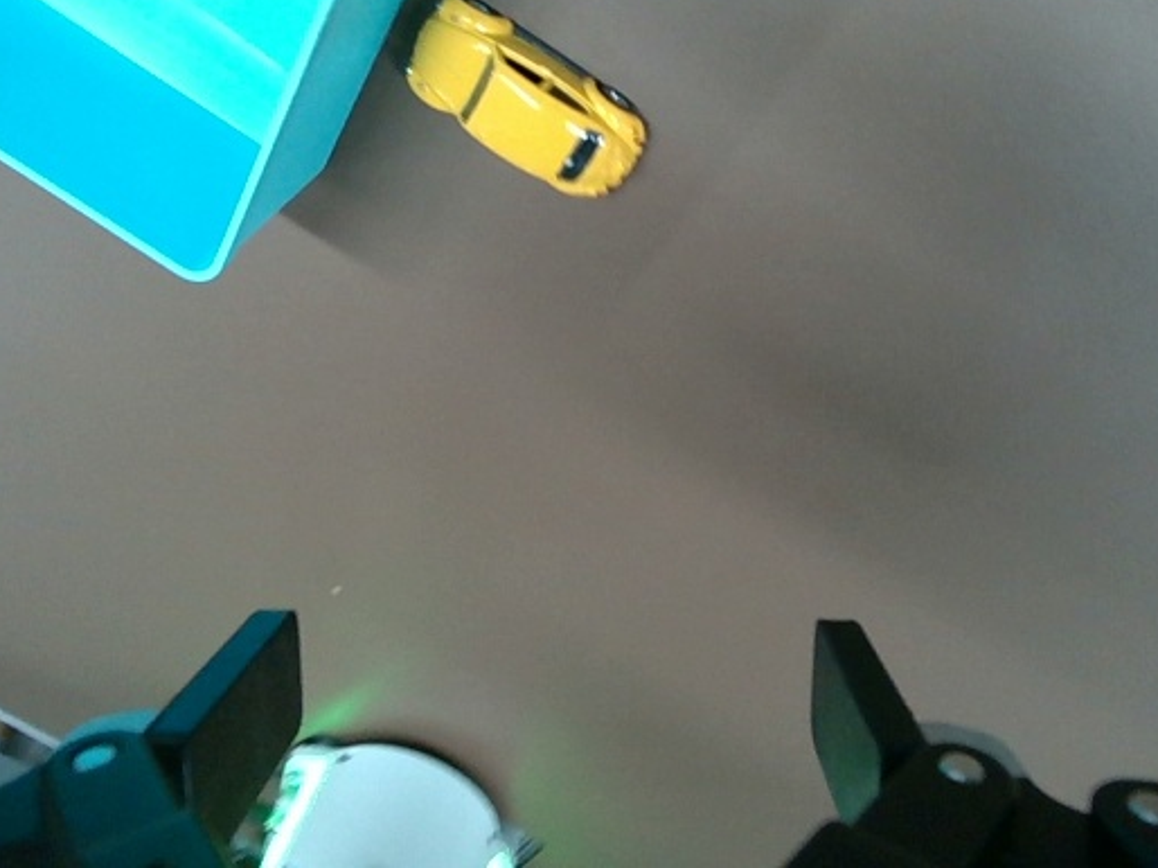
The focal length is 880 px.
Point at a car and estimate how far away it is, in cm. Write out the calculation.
Location: (528, 122)
Endpoints: (484, 147), (551, 48)
Size in the image = √((551 - 484)² + (147 - 48)²) = 120 px
Real size ≈ 5.2 cm
Depth = focal length · real size / size in the image = 880 · 5.2 / 120 = 38.1 cm
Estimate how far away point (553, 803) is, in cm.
63.5
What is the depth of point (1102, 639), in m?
0.474
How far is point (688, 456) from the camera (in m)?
0.465
